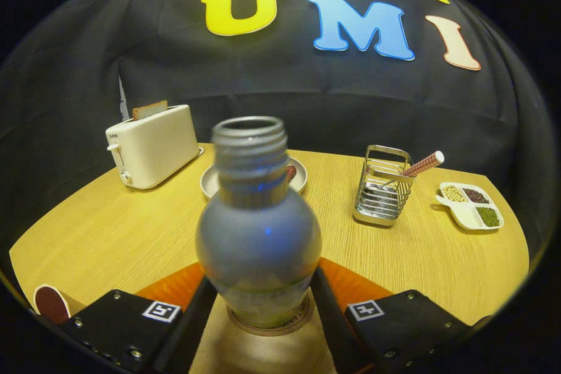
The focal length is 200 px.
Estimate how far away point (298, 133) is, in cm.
61.9
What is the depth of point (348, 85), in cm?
48.9
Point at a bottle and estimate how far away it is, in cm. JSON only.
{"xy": [257, 235], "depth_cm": 7.4}
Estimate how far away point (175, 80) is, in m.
0.652
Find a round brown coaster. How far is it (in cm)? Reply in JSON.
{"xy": [296, 323], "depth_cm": 14.4}
